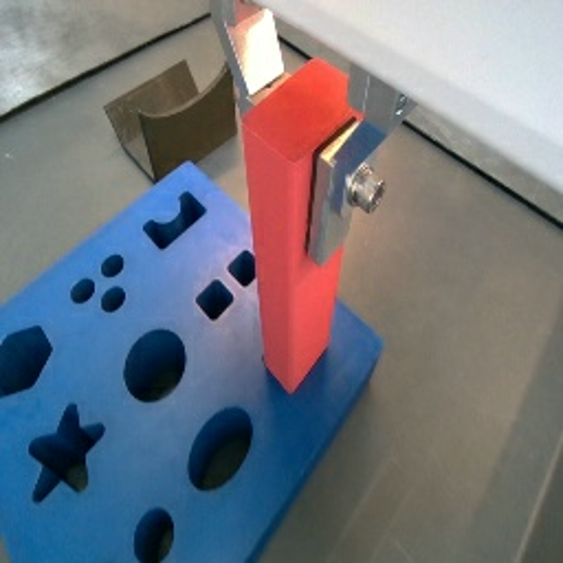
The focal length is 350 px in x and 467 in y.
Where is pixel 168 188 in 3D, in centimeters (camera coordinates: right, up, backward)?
(-9.9, 6.7, -32.0)

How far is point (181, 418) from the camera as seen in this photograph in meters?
0.221

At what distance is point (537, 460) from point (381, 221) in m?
0.206

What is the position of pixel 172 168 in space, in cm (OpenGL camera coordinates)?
(-11.7, 9.9, -39.2)

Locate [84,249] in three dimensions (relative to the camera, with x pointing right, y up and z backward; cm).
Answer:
(-15.9, 2.2, -28.6)

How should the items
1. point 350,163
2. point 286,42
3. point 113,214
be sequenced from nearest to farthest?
point 350,163, point 113,214, point 286,42

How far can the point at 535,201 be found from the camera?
1.242 feet

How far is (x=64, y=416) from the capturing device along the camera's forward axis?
0.223 meters

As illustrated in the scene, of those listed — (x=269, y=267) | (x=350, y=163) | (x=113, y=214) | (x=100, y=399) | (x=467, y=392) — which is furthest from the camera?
(x=113, y=214)

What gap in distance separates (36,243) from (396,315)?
0.368 meters

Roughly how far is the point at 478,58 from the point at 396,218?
32.5 centimetres

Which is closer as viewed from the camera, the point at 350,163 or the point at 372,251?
the point at 350,163

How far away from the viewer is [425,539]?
234mm

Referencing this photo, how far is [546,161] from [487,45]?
19 millimetres

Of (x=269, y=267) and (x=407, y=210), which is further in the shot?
(x=407, y=210)

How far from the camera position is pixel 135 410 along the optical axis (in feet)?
0.734

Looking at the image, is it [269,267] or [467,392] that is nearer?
[269,267]

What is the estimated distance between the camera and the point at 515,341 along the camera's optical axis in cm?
30.4

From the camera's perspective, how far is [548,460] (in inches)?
10.16

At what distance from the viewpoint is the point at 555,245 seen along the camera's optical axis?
356 mm

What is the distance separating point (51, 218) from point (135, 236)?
5.88 inches

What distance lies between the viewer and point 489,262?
34.5 centimetres

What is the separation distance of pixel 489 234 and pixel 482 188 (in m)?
0.056
